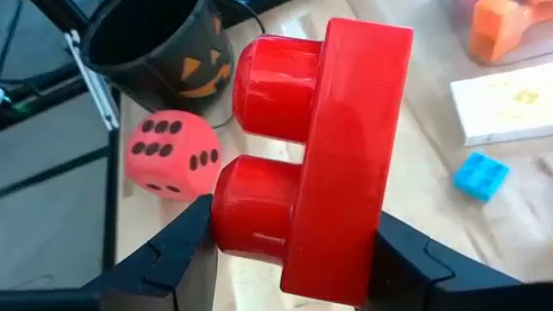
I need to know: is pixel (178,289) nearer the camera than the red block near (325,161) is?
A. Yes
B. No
A.
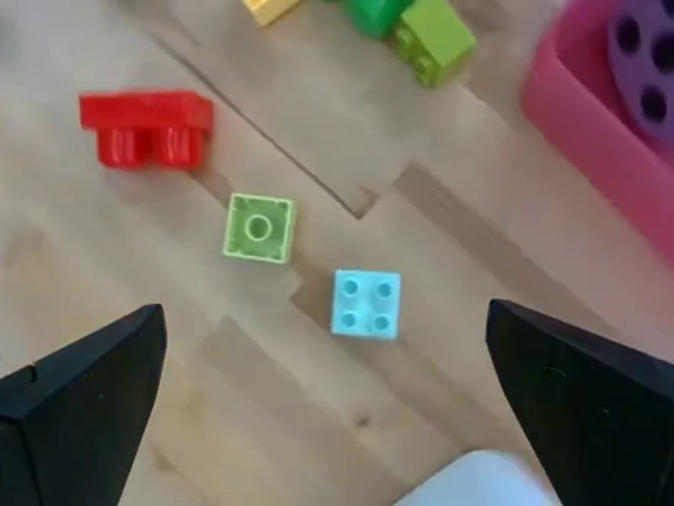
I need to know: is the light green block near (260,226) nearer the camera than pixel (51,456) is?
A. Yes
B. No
B.
